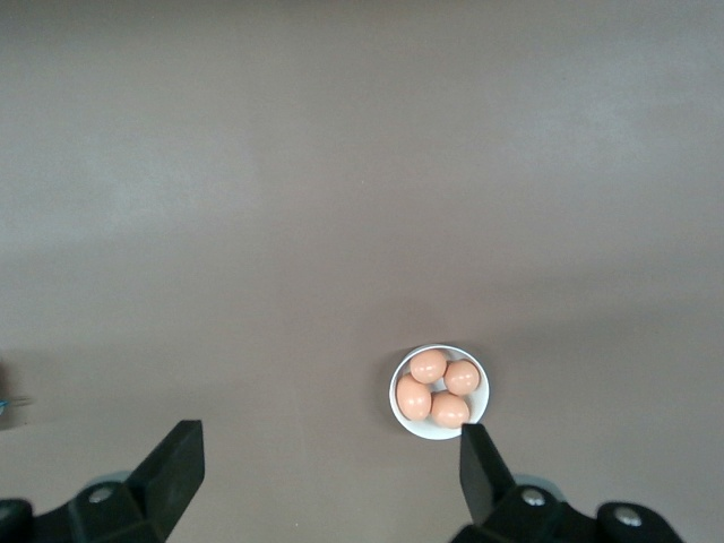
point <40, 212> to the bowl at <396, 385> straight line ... 49.1 cm
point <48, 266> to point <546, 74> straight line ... 65.4 cm
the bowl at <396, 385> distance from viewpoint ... 54.4 cm
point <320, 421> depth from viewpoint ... 57.3 cm
